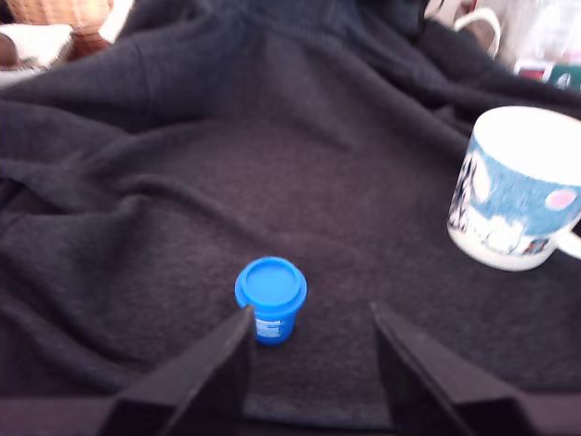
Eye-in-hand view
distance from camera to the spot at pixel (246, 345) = 119 mm
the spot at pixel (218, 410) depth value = 98 mm
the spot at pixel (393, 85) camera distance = 401 mm
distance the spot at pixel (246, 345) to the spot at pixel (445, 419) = 57 mm
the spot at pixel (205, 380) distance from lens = 89 mm
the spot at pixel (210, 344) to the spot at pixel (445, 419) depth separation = 23 mm
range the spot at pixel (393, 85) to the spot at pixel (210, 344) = 357 mm
